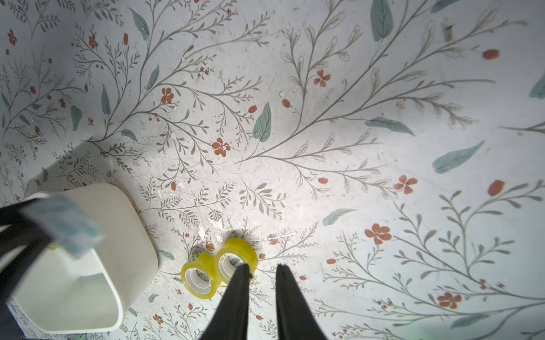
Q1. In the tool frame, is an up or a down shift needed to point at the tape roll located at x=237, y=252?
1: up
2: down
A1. 2

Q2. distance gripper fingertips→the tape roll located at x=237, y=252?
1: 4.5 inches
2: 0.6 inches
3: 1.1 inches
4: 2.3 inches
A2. 1

